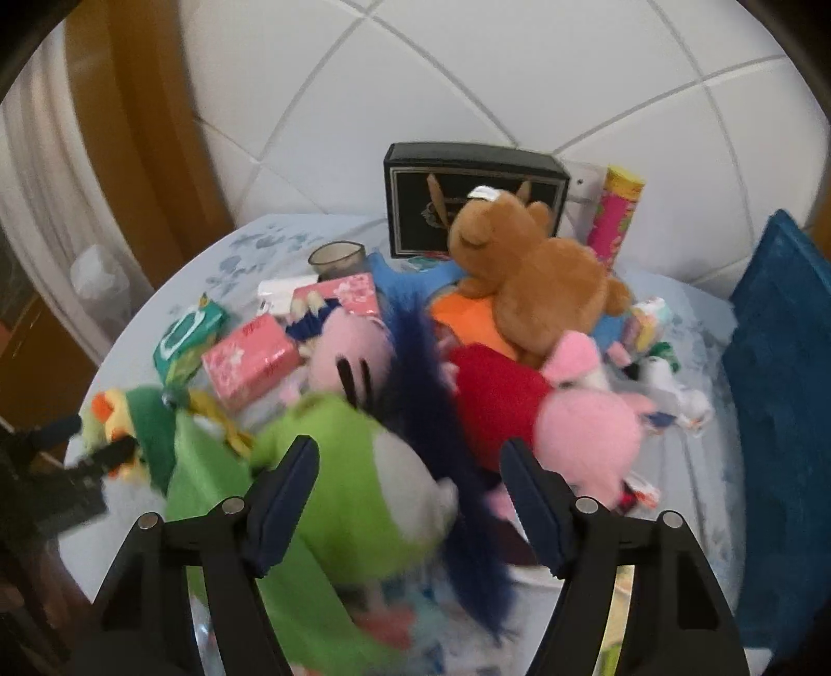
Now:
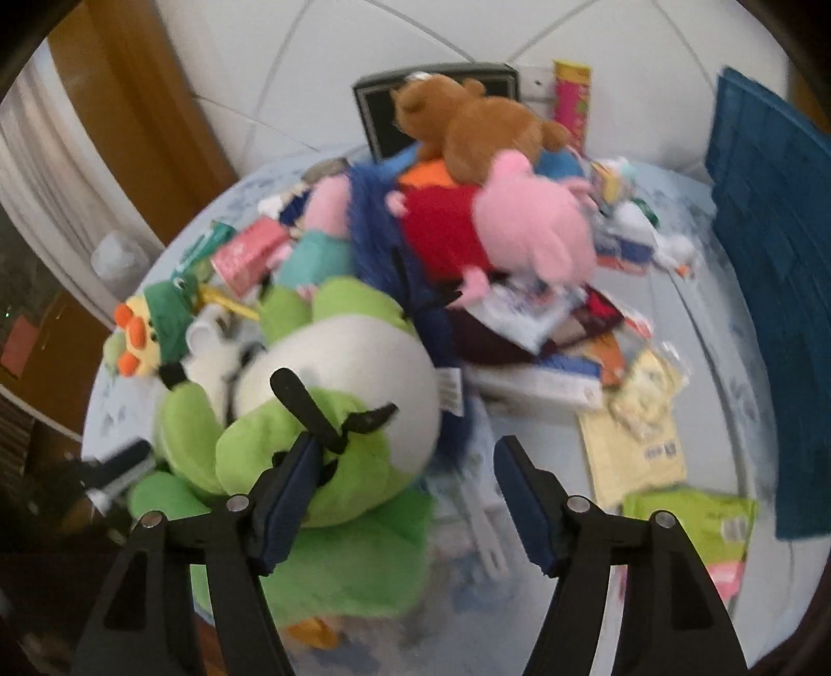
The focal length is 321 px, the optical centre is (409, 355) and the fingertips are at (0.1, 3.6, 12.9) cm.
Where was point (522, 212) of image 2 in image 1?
[590, 447]
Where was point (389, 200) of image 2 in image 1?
[440, 372]
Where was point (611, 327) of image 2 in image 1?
[628, 510]
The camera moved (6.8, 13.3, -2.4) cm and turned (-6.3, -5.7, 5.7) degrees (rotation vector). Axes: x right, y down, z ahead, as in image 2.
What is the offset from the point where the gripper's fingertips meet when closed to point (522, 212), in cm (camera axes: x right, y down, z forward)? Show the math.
In image 1: (590, 447)
Lens distortion: too large to triangulate
Depth by eye ≈ 20.4 cm
Right of the camera ≈ 8.2 cm
Down from the camera ≈ -10.3 cm
Offset = (right, down, depth) - fingertips = (8.2, -10.3, 20.4) - (0.1, 3.6, 12.9) = (8.1, -13.9, 7.5) cm
If I closed now, would that point be between the fingertips? no
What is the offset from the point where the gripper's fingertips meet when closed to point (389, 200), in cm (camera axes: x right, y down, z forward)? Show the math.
In image 1: (440, 372)
Lens distortion: too large to triangulate
Depth by eye ≈ 28.1 cm
Right of the camera ≈ -1.8 cm
Down from the camera ≈ -14.8 cm
Offset = (right, down, depth) - fingertips = (-1.8, -14.8, 28.1) - (0.1, 3.6, 12.9) = (-1.9, -18.4, 15.2) cm
If I closed now, would that point be between the fingertips? no
